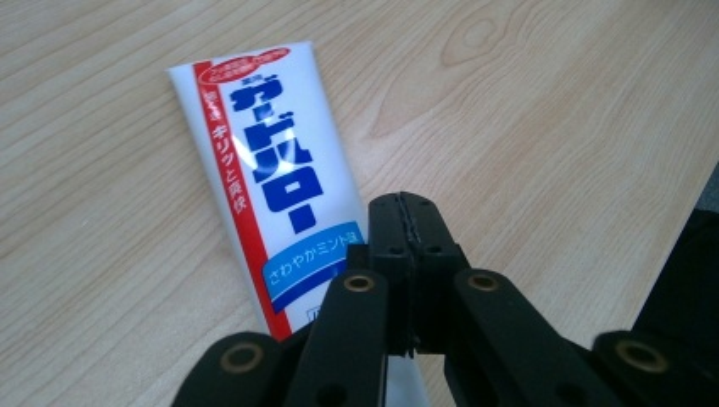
How far is point (x=211, y=163) from where the picture was taken?
126 millimetres.
What's the distance from my viewpoint to the toothpaste tube at (x=263, y=178)?
122 millimetres.
Estimate the distance between the camera and point (x=558, y=22).
202 millimetres.
